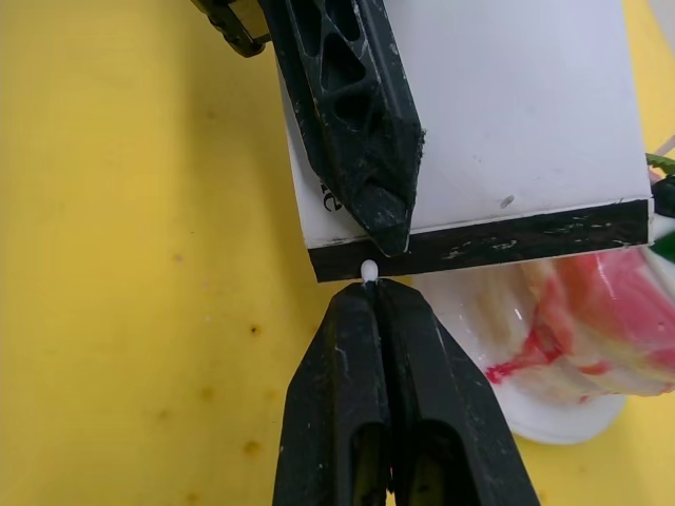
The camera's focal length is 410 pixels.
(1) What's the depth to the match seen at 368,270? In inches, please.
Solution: Estimated at 4.3 inches.
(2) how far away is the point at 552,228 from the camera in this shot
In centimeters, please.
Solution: 10.3 centimeters or so.
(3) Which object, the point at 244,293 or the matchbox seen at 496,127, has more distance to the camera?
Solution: The point at 244,293 is deeper.
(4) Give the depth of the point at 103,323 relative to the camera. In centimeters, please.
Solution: Around 12.8 centimeters.
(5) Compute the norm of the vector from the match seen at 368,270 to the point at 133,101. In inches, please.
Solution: About 4.7 inches.
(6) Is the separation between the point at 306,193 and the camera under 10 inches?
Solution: yes
